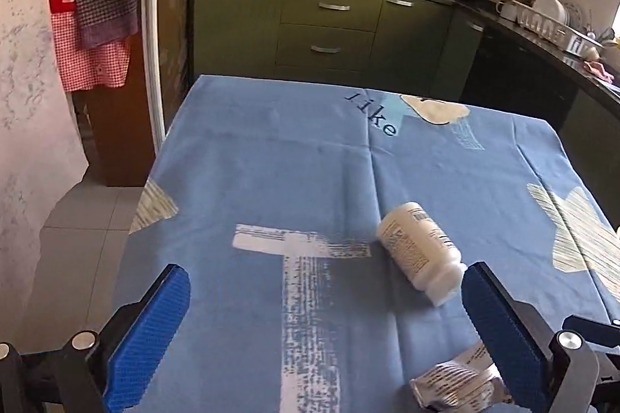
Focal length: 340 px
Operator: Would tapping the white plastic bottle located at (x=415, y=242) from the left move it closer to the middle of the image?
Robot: no
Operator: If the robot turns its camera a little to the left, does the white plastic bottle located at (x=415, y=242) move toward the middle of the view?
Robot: no
